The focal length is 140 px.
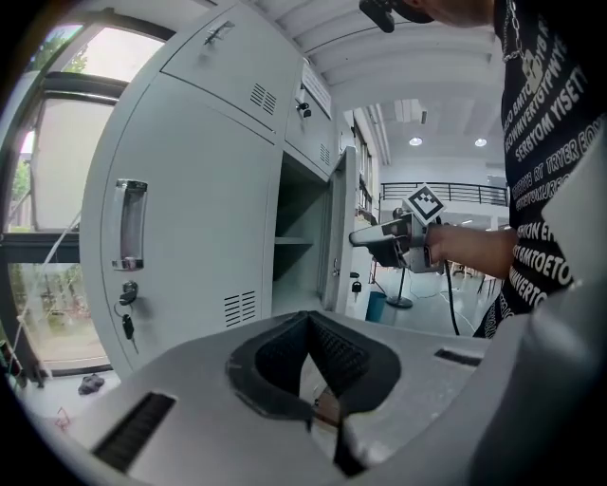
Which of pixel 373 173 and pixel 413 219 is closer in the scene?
pixel 413 219

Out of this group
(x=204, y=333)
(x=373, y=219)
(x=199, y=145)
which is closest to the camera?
(x=199, y=145)

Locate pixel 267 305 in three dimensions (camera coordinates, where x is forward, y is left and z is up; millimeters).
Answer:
(309, 85, -145)

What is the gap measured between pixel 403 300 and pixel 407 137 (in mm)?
6288

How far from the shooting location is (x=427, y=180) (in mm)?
4547

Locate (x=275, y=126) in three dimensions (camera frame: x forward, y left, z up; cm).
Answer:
(27.8, 6.9, 26.9)

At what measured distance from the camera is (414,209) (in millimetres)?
217

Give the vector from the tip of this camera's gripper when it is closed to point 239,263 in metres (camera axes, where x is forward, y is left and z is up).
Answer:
(0.136, 0.127, 0.015)

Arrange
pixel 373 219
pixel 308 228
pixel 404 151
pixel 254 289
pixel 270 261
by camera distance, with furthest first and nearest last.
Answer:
pixel 404 151
pixel 373 219
pixel 308 228
pixel 270 261
pixel 254 289

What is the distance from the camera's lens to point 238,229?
0.784 ft

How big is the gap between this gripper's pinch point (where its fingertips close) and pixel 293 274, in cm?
52.5

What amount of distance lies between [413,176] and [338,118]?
6.582m

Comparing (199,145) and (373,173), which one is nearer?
(199,145)

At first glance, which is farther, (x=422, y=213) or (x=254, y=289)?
(x=254, y=289)

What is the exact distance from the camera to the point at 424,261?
22.0 cm

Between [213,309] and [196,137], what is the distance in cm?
27.8

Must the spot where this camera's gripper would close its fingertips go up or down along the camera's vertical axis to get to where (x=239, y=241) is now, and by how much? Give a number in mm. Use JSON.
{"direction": "up", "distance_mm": 55}

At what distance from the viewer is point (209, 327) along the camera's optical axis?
0.645 feet

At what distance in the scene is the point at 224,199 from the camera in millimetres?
211

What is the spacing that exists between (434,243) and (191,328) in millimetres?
445

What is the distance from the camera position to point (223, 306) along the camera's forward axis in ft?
0.724

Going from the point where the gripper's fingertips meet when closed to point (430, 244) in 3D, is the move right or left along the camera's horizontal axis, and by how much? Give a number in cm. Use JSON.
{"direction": "right", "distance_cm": 22.2}

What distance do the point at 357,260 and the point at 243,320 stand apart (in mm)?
718

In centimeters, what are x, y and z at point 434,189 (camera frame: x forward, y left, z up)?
(441.9, -523.9, 213.6)

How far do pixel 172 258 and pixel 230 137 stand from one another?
0.714 feet

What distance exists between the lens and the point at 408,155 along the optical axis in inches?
191.57

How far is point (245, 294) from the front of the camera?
0.848 feet
